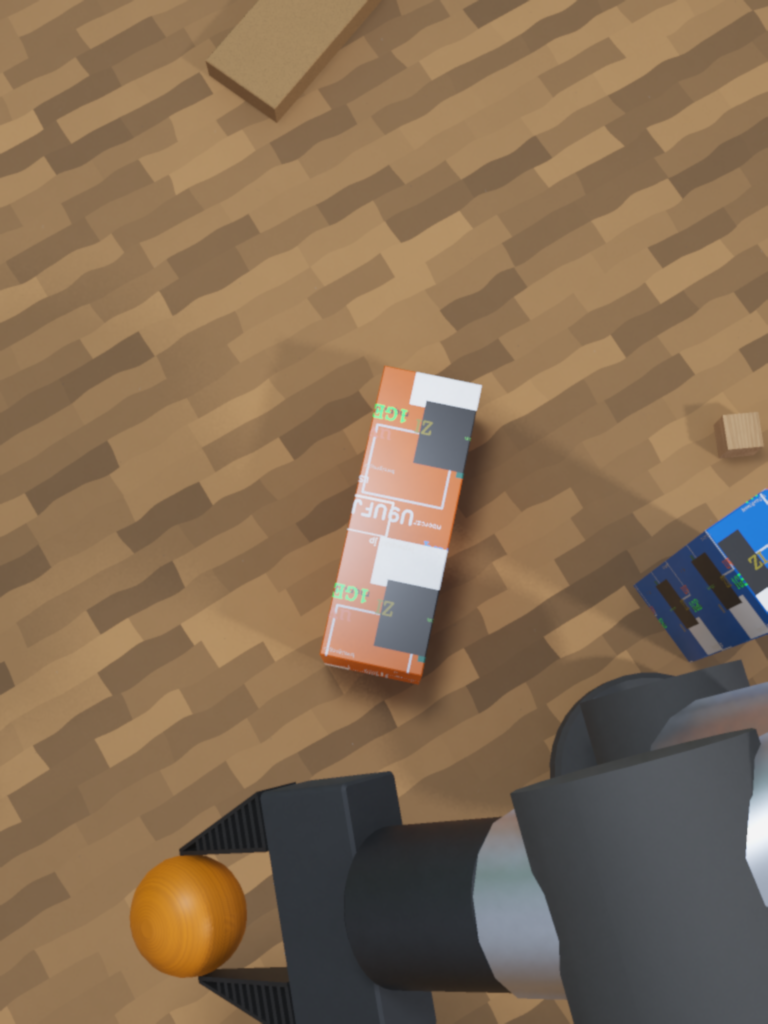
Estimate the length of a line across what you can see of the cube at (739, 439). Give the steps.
Actual size ≈ 3.0 cm
Edges: (736, 414), (741, 455)
Size in pixels = √((741 - 736)² + (455 - 414)²) = 41 px
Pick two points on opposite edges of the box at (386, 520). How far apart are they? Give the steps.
Actual size ≈ 6.9 cm
Edges: (351, 513), (450, 535)
Size in pixels = √((450 - 351)² + (535 - 513)²) = 101 px
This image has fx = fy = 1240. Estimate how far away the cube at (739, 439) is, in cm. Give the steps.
Distance from the camera = focal length × actual size / size in pixels = 1240 × 3.0 / 41 = 90.7 cm
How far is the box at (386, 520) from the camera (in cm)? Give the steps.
Distance from the camera = focal length × actual size / size in pixels = 1240 × 6.9 / 101 = 84.7 cm
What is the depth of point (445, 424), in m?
0.857
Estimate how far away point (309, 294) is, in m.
0.961
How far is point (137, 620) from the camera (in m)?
0.908
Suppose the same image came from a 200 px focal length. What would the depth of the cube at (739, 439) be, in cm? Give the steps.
Distance from the camera = focal length × actual size / size in pixels = 200 × 3.0 / 41 = 14.6 cm
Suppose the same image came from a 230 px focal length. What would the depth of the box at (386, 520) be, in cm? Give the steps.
Distance from the camera = focal length × actual size / size in pixels = 230 × 6.9 / 101 = 15.7 cm
